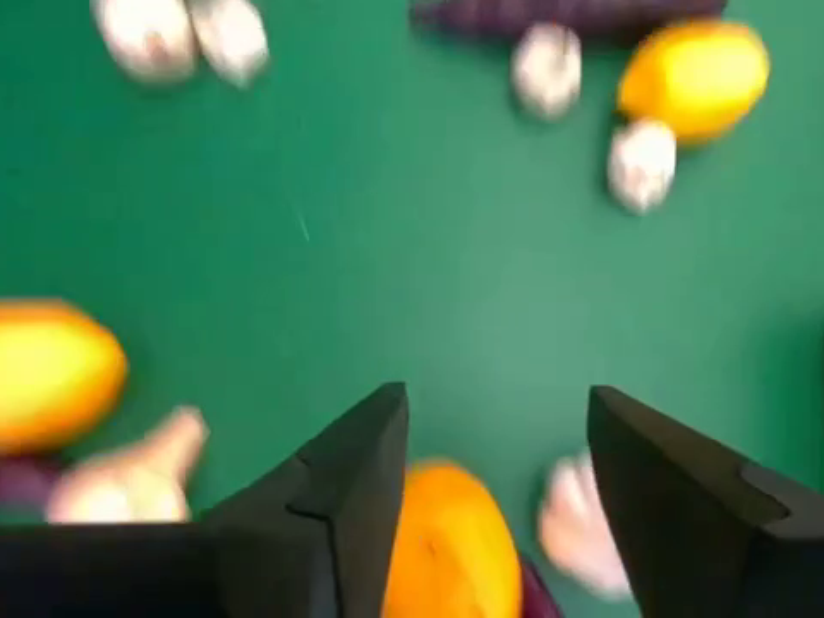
To fit around the cream-white garlic bulb seen at [642, 145], the fingers should spread 30 millimetres.
The distance of the cream-white garlic bulb seen at [642, 145] from the white garlic bulb seen at [546, 60] is about 63 millimetres.
Measured along its longest side, the cream-white garlic bulb seen at [642, 145] is about 43 millimetres.
The white garlic bulb seen at [546, 60] is at a depth of 269 millimetres.
